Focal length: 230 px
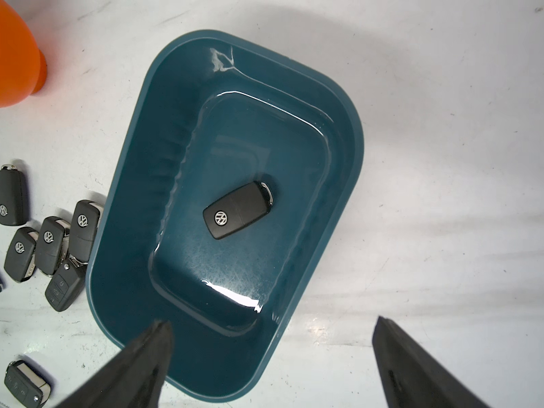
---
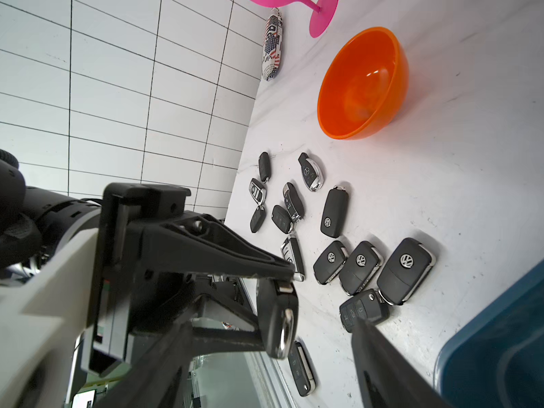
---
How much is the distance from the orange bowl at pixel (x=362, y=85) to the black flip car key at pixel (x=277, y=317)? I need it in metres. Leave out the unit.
0.292
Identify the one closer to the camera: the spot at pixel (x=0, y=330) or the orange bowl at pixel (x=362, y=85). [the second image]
spot at pixel (x=0, y=330)
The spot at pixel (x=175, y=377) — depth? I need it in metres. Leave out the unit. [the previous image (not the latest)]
0.187
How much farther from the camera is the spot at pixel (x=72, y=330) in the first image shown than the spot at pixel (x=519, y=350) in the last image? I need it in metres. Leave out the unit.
0.122
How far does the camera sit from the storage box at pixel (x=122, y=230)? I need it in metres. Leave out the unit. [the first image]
0.204
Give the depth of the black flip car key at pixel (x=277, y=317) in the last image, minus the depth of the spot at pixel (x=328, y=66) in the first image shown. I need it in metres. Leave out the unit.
-0.091
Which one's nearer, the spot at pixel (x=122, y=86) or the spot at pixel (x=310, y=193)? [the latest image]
spot at pixel (x=310, y=193)
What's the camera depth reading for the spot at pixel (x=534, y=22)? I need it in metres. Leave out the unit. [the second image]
0.181
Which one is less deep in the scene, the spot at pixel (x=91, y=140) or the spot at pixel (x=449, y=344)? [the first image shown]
spot at pixel (x=449, y=344)
